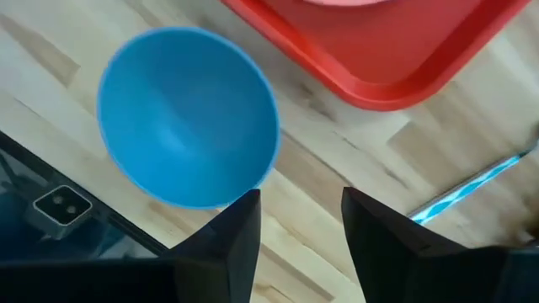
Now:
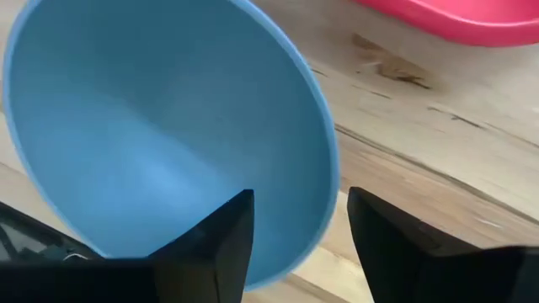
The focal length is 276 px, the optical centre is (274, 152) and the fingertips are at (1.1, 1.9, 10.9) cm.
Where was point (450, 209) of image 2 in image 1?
[335, 192]
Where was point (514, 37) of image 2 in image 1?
[375, 107]
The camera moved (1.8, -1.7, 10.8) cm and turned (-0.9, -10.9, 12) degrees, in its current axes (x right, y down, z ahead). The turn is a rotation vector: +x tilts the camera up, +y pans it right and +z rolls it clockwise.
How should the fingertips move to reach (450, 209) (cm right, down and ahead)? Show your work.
In image 1: (335, 192)
Lens distortion: small
Without the rotation = (335, 192) rotated by (0.9, 10.9, -12) degrees = (400, 170)
Disparity in x = 400 - 450 = -50 px
Pixels from centre = 400 - 274 = 126 px
Depth = (focal length × move right - pixels from centre × move ahead) / disparity = (276 × 1.8 - 126 × 10.8) / (-50) = (496.8 - 1360.8) / (-50) = -864 / (-50) = 17.3 cm
Right of the camera = (x - centre x) × depth / focal length = (450 - 274) × 17.3 / 276 = 11.0 cm
Down from the camera = (y - centre y) × depth / focal length = (209 - 152) × 17.3 / 276 = 3.6 cm
Offset = (right, down, depth) - fingertips = (11.0, 3.6, 17.3) - (1.1, 1.9, 10.9) = (9.9, 1.7, 6.4) cm
If I closed now, would that point be between the fingertips? no
